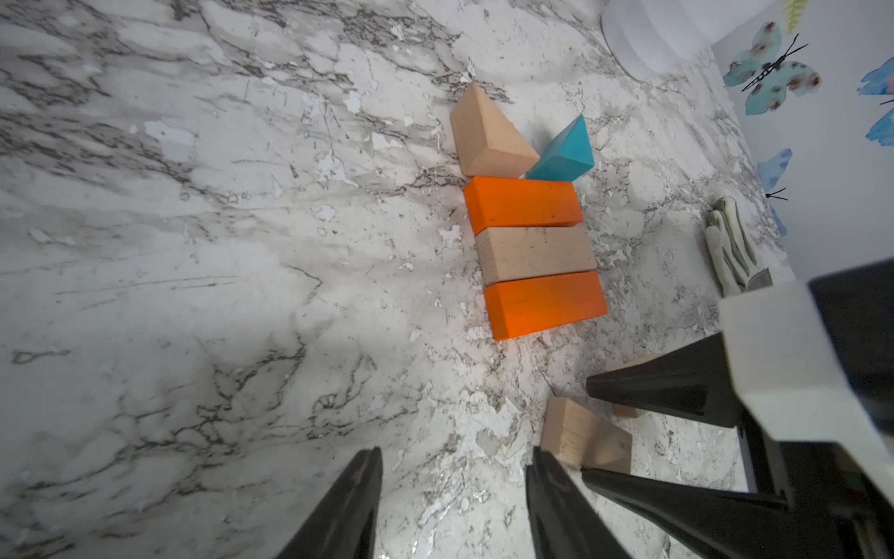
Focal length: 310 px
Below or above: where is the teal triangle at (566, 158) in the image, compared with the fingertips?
above

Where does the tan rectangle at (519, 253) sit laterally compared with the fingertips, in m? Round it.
0.04m to the right

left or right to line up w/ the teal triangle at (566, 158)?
right

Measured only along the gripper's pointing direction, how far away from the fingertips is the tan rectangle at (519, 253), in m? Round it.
around 0.11m

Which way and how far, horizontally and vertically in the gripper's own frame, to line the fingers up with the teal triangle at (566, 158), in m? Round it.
0.08m to the right; 0.06m up

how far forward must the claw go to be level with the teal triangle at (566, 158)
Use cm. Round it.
around 15cm

